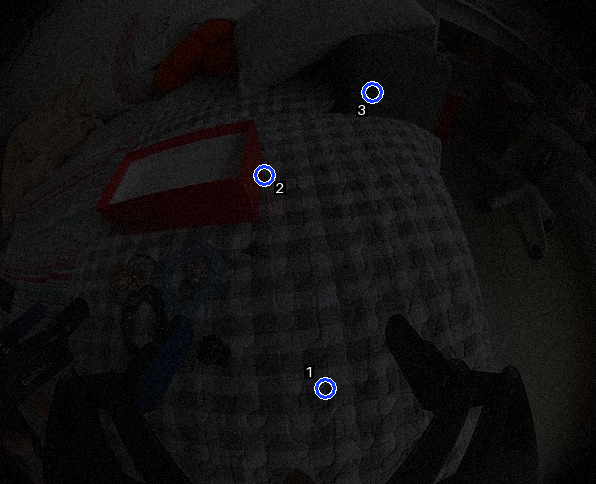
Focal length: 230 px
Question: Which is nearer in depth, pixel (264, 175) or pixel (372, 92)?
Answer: pixel (264, 175)

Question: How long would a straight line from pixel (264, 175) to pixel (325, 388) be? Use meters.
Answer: 0.218 m

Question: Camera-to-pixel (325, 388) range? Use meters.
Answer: 0.139 m

